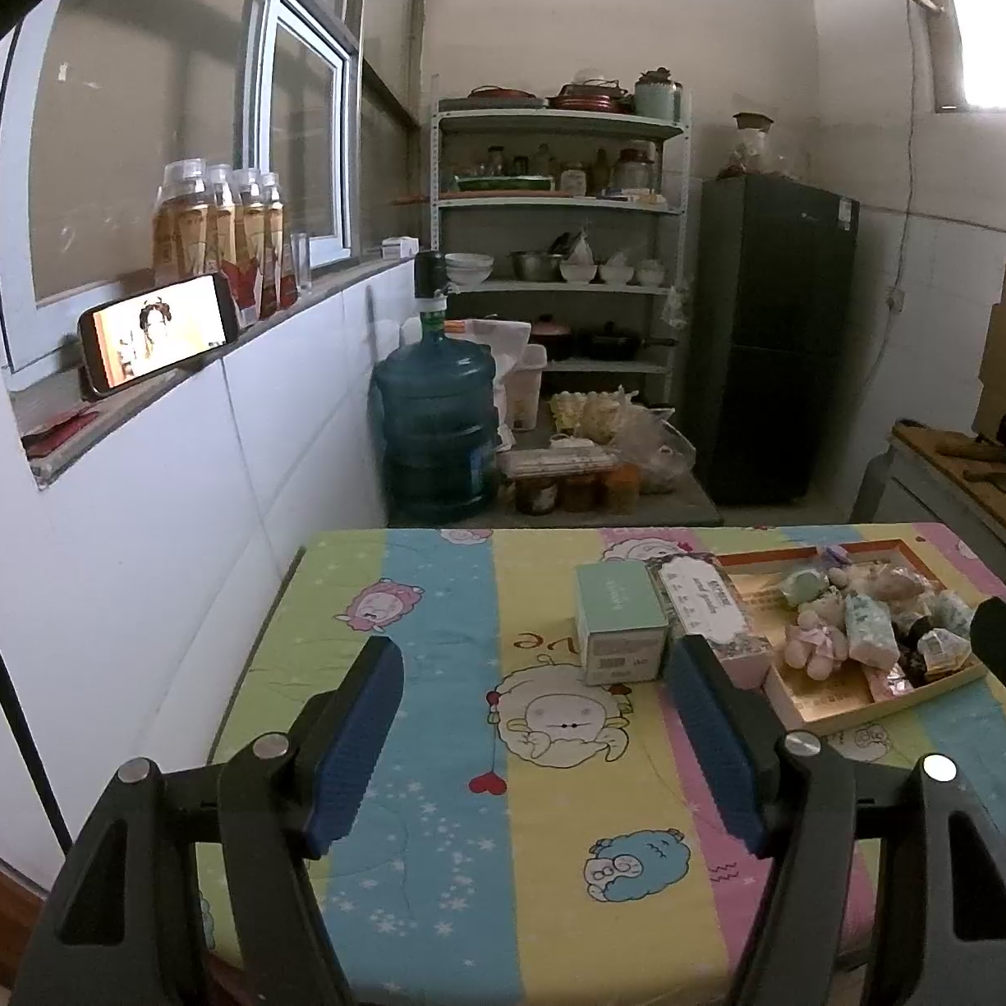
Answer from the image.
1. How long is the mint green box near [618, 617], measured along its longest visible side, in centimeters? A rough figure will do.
11 cm.
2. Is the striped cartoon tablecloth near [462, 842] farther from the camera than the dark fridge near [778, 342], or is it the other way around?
The dark fridge.
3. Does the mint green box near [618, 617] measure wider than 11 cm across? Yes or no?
No.
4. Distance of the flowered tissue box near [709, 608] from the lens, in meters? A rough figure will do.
0.41 m.
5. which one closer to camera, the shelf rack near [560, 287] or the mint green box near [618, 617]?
The mint green box.
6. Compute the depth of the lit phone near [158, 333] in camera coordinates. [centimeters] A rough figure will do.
30 cm.
